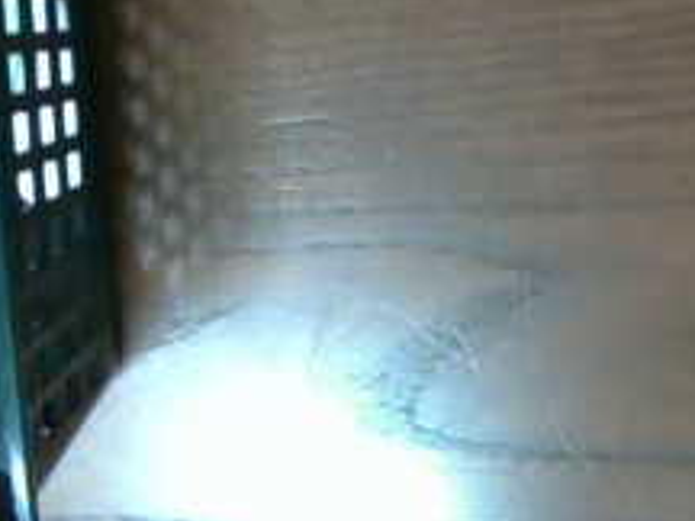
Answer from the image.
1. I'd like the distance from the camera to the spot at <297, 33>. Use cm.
Looks like 26.8cm.
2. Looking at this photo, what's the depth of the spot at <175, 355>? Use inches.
11.5in from the camera.
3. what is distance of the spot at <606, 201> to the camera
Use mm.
It's roughly 265mm from the lens.
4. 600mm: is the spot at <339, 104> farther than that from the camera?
no
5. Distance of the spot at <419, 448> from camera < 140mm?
no
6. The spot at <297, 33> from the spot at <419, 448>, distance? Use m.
Roughly 0.115m in a straight line.
